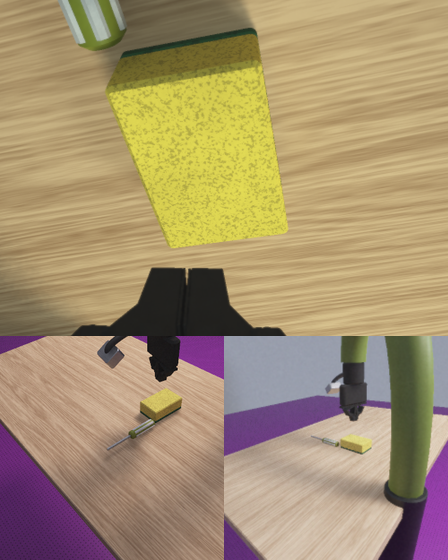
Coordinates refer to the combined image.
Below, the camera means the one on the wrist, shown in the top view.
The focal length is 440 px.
Of the spot at (301, 315) and the spot at (228, 149), which sits deeper in the scene?
[A] the spot at (301, 315)
[B] the spot at (228, 149)
A
Report the depth value at the sponge at (202, 137).
[A] 17.6 centimeters
[B] 34.6 centimeters
[C] 9.0 centimeters
A
Depth comparison between the spot at (123, 102) and the spot at (324, 252): which is farther?
[A] the spot at (123, 102)
[B] the spot at (324, 252)
B
Judging from the image, how far is the spot at (301, 315) from the sponge at (202, 137)?
[A] 19.1 centimeters
[B] 28.1 centimeters
A
Along the viewing direction, how far away is the spot at (312, 210)?
[A] 46.8 centimeters
[B] 24.9 centimeters
B
How far does the camera sit from the spot at (428, 258)?
[A] 13.0 centimeters
[B] 18.9 centimeters
[C] 8.9 centimeters
[D] 27.5 centimeters
D
i need the depth for the spot at (434, 182)
[A] 12.5 centimeters
[B] 6.6 centimeters
[C] 44.4 centimeters
[D] 23.6 centimeters
D
Could you tell me how far apart the spot at (123, 102) and the spot at (428, 258) really are?
[A] 21.4 centimeters
[B] 31.2 centimeters
A
